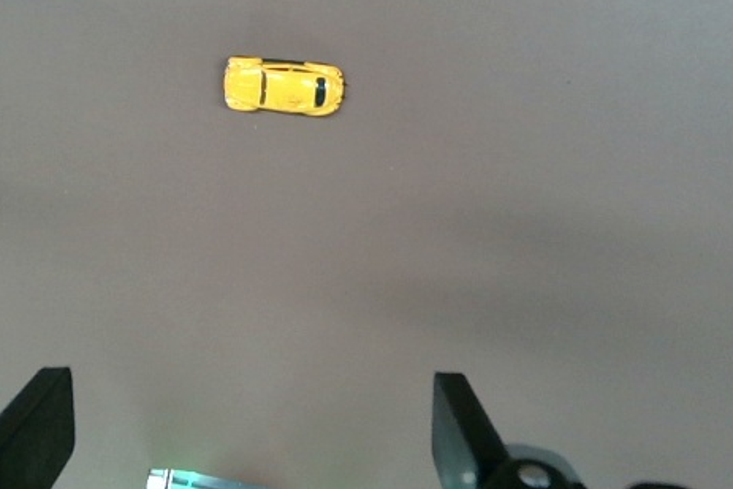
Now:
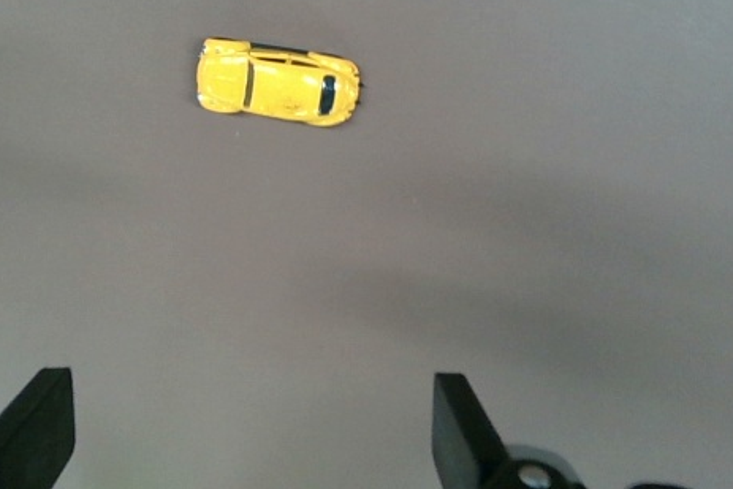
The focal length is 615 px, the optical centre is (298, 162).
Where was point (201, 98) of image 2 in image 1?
[228, 101]
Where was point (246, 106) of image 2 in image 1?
[261, 104]
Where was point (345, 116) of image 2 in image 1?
[334, 107]
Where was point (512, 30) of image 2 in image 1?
[451, 37]
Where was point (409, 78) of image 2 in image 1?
[379, 76]
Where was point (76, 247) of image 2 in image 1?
[138, 222]
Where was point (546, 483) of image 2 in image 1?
on the gripper
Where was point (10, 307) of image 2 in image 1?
[87, 274]
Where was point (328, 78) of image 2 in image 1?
[320, 80]
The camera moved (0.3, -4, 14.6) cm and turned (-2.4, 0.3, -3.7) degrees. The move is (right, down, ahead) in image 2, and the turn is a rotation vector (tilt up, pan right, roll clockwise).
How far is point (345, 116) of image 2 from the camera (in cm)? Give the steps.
Match in image 1: (334, 107)
Lens distortion: small
With the camera's turn undone = (334, 107) rotated by (2.4, -0.3, 3.7) degrees = (335, 83)
Disparity in y = 83 − 116 = -33 px
Pixels from centre = 83 − 162 = -79 px
Depth = (focal length × move down − pixels from centre × move ahead) ÷ disparity = (615 × (-4) − (-79) × 14.6) ÷ (-33) = (-2460 − (-1153.4)) ÷ (-33) = -1306.6 ÷ (-33) = 39.6 cm
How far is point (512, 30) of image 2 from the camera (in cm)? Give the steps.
Match in image 1: (451, 37)
Lens distortion: small
With the camera's turn undone = (451, 37) rotated by (2.4, -0.3, 3.7) degrees = (458, 20)
Disparity in x = 458 − 512 = -54 px
Pixels from centre = 458 − 298 = 160 px
Depth = (focal length × move right − pixels from centre × move ahead) ÷ disparity = (615 × 0.3 − 160 × 14.6) ÷ (-54) = (184.5 − 2336) ÷ (-54) = -2151.5 ÷ (-54) = 39.8 cm
